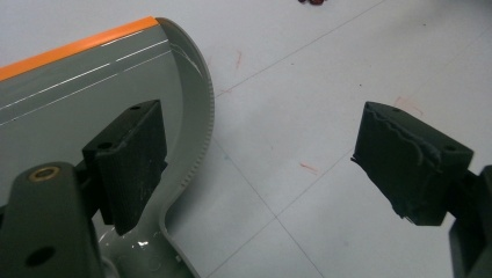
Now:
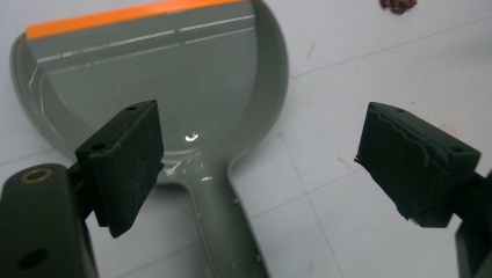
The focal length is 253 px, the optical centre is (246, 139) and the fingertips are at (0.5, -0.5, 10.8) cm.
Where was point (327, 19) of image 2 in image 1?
[248, 24]
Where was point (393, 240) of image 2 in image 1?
[391, 243]
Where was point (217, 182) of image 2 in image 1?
[154, 243]
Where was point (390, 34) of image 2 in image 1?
[316, 24]
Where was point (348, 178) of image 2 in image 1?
[319, 185]
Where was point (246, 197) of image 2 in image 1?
[202, 245]
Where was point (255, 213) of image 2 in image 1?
[220, 261]
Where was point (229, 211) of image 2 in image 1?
[176, 273]
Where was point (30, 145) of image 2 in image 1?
out of view
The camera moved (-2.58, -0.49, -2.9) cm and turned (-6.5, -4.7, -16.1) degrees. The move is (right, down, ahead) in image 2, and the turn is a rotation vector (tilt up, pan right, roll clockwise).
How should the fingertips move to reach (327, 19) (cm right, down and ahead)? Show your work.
In image 1: (248, 24)
Lens distortion: small
Without the rotation = (248, 24) rotated by (6.5, 4.7, 16.1) degrees = (308, -5)
Parallax in y = -5 − 19 = -24 px
Pixels from centre = -5 − 139 = -144 px
Depth = (focal length × move down − pixels from centre × move ahead) / parallax = (253 × (-0.49) − (-144) × (-2.9)) / (-24) = (-123.97 − 417.6) / (-24) = -541.57 / (-24) = 22.6 cm
Right of the camera ≈ 7.4 cm
Down from the camera ≈ -10.9 cm
Offset = (right, down, depth) − fingertips = (7.4, -10.9, 22.6) − (0.5, -0.5, 10.8) = (6.9, -10.4, 11.8) cm
Between the fingers? no
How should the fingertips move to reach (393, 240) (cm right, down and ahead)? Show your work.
In image 1: (391, 243)
Lens distortion: small, but the point shifts too little to triangulate reliably
Depth by eye ≈ 19.3 cm
Right of the camera ≈ 11.4 cm
Down from the camera ≈ 7.8 cm
Offset = (right, down, depth) − fingertips = (11.4, 7.8, 19.3) − (0.5, -0.5, 10.8) = (10.9, 8.3, 8.5) cm
Between the fingers? no
